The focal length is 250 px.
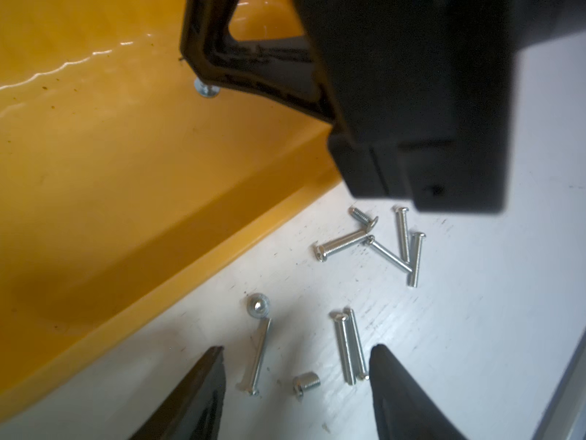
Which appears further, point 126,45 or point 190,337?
point 126,45

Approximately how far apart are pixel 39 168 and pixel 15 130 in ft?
0.079

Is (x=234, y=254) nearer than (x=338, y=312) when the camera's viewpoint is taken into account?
Yes

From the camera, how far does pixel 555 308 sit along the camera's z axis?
16.2 centimetres

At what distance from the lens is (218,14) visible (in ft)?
0.249

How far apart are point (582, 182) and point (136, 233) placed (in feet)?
1.084

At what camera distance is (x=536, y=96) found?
0.703ft

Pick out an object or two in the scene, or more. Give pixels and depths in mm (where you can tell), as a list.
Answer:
- tiny screw (207,89)
- short screw (306,384): 124 mm
- yellow-orange storage box (66,171): 131 mm

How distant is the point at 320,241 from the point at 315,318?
4.0 centimetres

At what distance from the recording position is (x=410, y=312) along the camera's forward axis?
0.144m

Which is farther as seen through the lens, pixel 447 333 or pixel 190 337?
pixel 447 333

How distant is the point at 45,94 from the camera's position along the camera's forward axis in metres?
0.139

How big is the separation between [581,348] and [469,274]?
3.46 inches

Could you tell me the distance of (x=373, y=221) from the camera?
0.480ft

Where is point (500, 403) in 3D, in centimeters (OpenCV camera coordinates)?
(12.0, 9.9, 13.9)

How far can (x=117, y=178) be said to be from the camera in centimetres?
13.4

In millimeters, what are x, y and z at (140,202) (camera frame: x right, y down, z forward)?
(-80, -9, 133)

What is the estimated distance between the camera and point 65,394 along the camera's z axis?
0.109 metres
